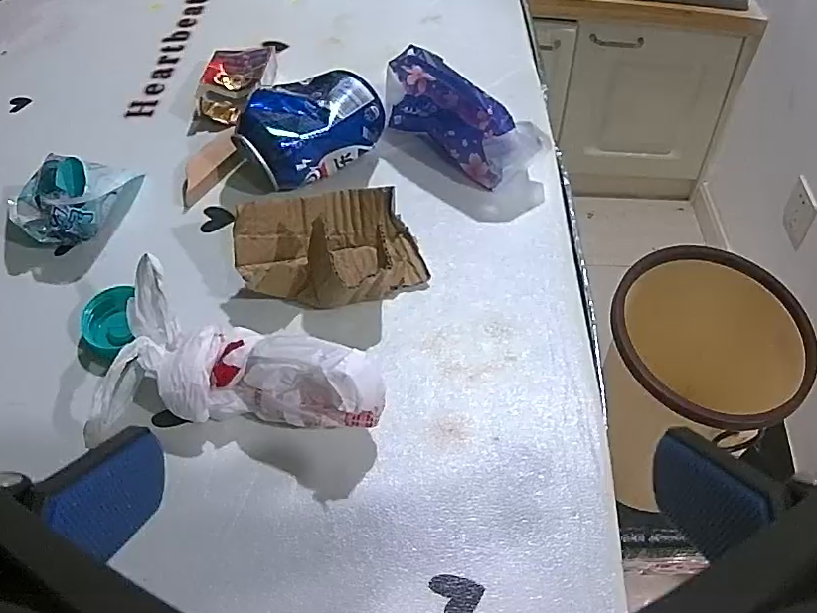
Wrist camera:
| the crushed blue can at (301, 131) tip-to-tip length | 11.1 centimetres |
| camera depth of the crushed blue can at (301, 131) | 51.2 centimetres |
